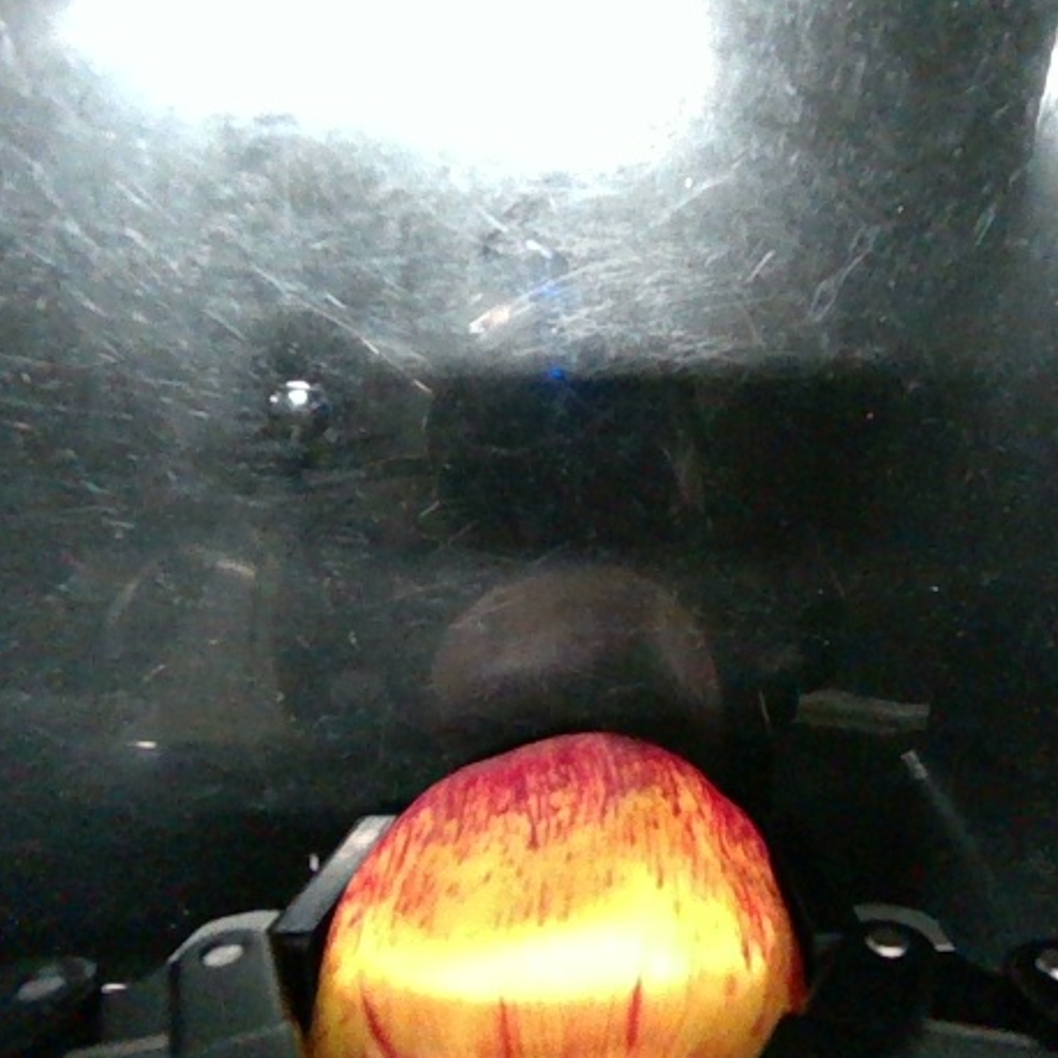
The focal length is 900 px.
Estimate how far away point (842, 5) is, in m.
0.123
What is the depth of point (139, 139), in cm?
12.1
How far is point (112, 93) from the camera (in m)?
0.119
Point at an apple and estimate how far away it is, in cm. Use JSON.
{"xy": [569, 902], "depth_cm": 10.7}
